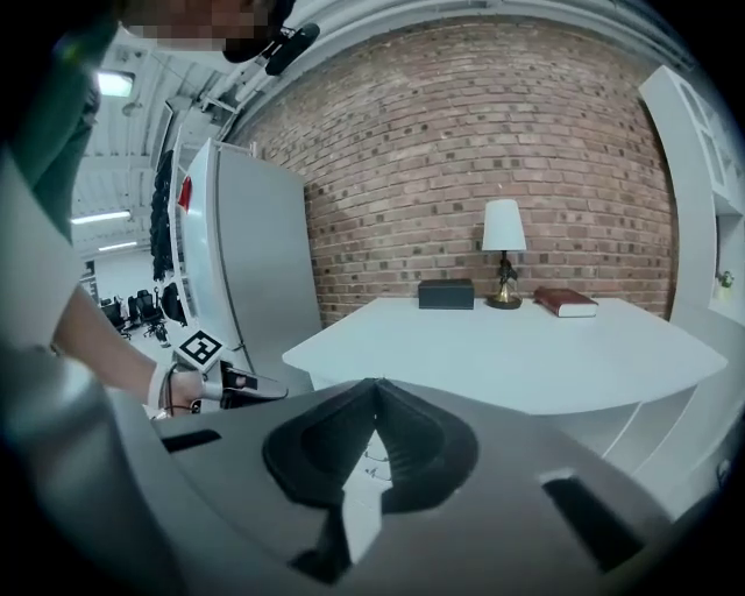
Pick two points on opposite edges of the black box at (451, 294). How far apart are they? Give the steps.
Physical span ≈ 19.7 cm
Edge pixels: (418, 294), (474, 294)
Span in the image = 474 - 418 = 56 px
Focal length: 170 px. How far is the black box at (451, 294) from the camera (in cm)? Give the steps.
Depth = focal length * physical span / span in the image = 170 * 19.7 / 56 = 59.8 cm
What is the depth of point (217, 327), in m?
0.57
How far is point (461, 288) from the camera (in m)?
0.56
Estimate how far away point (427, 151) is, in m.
0.64
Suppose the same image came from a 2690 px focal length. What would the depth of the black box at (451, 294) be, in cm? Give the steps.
Depth = focal length * physical span / span in the image = 2690 * 19.7 / 56 = 946.3 cm
